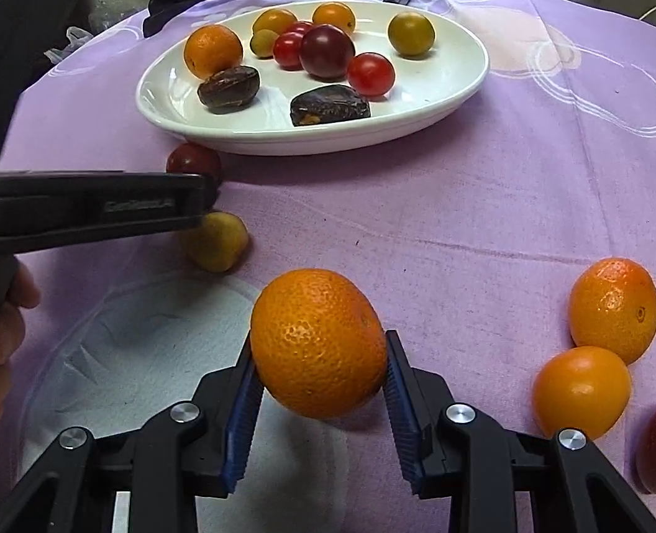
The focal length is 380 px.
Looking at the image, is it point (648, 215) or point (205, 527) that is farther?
point (648, 215)

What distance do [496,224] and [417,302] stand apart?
6.1 cm

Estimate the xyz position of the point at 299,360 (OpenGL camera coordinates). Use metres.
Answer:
(-0.007, -0.023, -0.093)

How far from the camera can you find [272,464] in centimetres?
12.3

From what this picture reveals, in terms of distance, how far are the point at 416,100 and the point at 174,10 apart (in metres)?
0.458

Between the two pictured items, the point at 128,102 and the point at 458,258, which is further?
the point at 128,102

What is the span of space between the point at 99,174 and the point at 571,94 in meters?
0.306

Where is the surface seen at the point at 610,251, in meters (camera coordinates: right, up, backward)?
(0.144, 0.005, -0.156)

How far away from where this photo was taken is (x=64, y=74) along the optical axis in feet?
1.201

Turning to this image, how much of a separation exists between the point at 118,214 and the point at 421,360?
0.388ft

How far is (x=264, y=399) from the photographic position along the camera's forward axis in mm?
138

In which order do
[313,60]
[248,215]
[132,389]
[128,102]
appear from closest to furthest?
[132,389] → [248,215] → [313,60] → [128,102]

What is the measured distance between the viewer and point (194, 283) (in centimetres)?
17.2

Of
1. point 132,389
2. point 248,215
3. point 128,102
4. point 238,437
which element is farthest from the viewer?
point 128,102

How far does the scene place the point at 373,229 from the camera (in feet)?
0.592

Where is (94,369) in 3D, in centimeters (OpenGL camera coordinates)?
(-10.7, -4.9, -14.9)

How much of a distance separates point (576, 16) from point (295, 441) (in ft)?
1.706

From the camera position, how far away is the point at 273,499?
0.377ft

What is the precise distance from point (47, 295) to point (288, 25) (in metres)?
0.286

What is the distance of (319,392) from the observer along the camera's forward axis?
0.093 metres

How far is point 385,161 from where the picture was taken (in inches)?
8.17

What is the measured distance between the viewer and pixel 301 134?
16.7 centimetres
